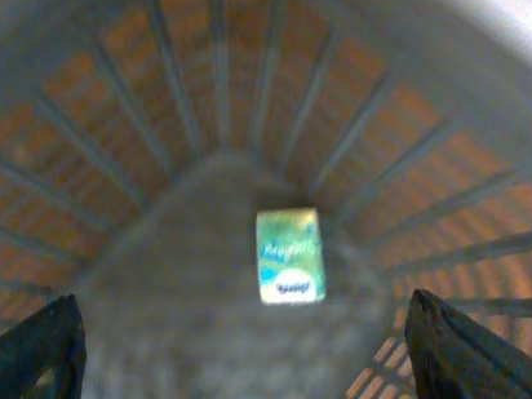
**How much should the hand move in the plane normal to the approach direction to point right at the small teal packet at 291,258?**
right 3.7 cm; down 15.5 cm

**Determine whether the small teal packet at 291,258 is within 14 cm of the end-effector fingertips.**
no

